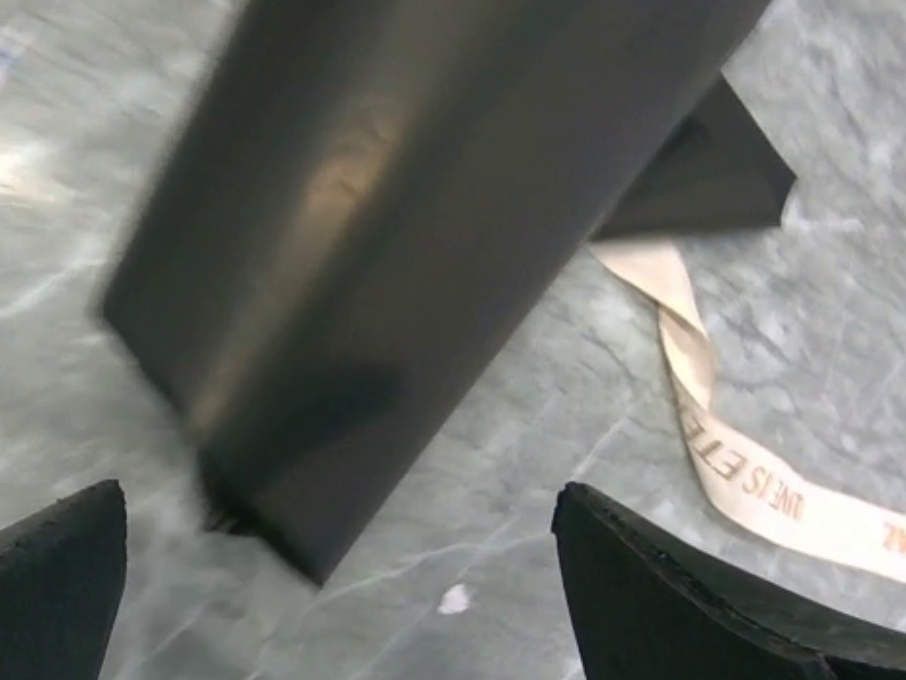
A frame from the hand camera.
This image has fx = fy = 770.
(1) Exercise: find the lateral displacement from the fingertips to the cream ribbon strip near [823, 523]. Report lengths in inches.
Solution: right by 6.8
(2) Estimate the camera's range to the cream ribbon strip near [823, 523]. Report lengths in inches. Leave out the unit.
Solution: 11.0
